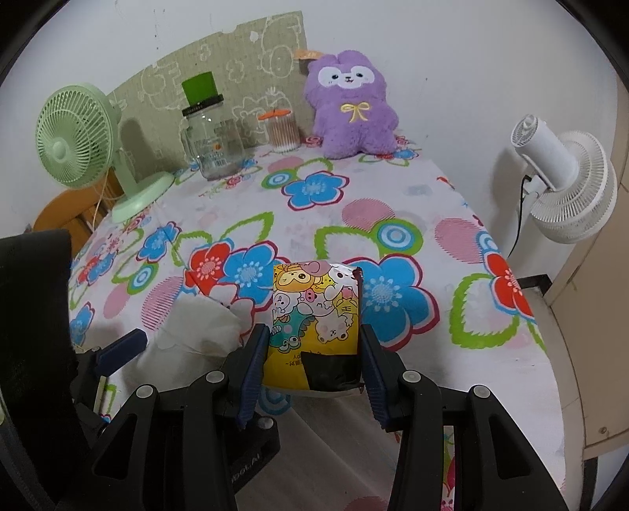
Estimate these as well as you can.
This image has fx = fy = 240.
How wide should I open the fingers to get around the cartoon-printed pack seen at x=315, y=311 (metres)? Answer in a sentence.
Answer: A gripper closing on the cartoon-printed pack seen at x=315, y=311 needs an opening of about 0.042 m.
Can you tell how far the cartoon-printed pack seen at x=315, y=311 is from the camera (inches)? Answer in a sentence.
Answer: The camera sees the cartoon-printed pack seen at x=315, y=311 at a depth of 4.6 in.
